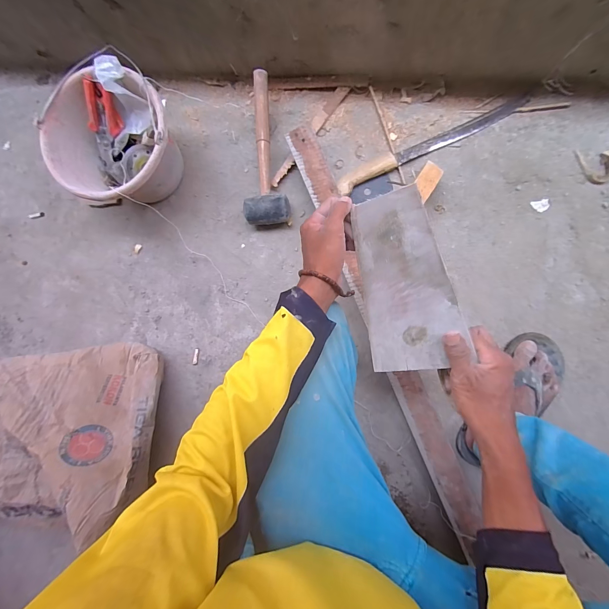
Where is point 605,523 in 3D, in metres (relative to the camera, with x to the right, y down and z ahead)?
(0.324, 0.236, 0.328)

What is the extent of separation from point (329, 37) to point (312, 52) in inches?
1.79

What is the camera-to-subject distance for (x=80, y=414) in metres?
0.579

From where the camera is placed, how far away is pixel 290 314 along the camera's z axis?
34.6 centimetres

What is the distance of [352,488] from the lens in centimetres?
34.9

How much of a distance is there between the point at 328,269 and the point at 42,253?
30.59 inches

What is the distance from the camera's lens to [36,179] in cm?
74.7

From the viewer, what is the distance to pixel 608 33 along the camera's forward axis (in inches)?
18.93

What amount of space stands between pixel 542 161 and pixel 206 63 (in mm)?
724

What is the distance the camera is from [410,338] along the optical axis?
371 mm

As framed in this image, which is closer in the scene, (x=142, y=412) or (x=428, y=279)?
(x=428, y=279)

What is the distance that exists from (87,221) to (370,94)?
2.336 feet

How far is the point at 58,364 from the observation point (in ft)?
2.024

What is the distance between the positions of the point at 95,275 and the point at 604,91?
3.725 ft

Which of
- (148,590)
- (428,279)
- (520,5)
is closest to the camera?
(148,590)

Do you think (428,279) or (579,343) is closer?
(428,279)

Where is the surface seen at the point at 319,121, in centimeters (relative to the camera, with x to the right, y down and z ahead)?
(3.3, -39.7, 65.9)

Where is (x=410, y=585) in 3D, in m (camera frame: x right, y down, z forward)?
(0.111, 0.296, 0.320)

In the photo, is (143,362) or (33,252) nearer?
(143,362)

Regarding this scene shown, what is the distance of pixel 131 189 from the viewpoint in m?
0.566

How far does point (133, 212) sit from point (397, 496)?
0.858 meters

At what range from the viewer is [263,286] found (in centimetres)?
68.3

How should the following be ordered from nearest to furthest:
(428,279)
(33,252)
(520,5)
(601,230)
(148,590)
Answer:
(148,590) → (428,279) → (520,5) → (601,230) → (33,252)
